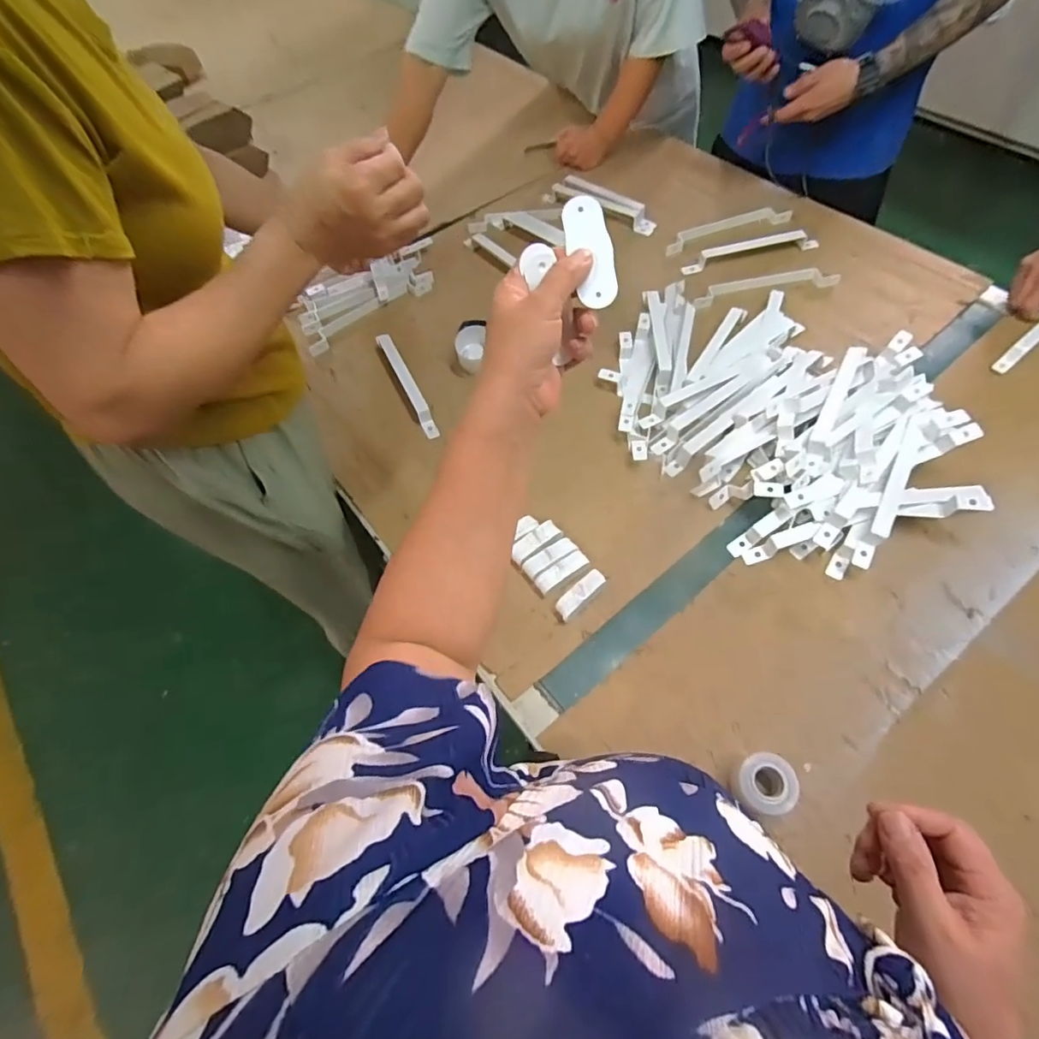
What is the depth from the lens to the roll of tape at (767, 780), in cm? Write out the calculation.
Opposite edges: (734, 784), (799, 784)
Actual span parallel to the image plane ≈ 7.0 cm
Apparent span = 799 − 734 = 65 px
Focal length ≈ 530 px
Depth = focal length × actual span ÷ apparent span = 530 × 7.0 ÷ 65 = 57.1 cm
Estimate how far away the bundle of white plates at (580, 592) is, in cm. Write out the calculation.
Opposite edges: (558, 614), (601, 573)
Actual span parallel to the image plane ≈ 7.9 cm
Apparent span = √((601 − 558)² + (614 − 573)²) = 59 px
Depth = focal length × actual span ÷ apparent span = 530 × 7.9 ÷ 59 = 71.0 cm
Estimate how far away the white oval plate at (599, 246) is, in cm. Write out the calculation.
Opposite edges: (576, 195), (605, 308)
Actual span parallel to the image plane ≈ 7.8 cm
Apparent span = √((605 − 576)² + (308 − 195)²) = 117 px
Depth = focal length × actual span ÷ apparent span = 530 × 7.8 ÷ 117 = 35.3 cm
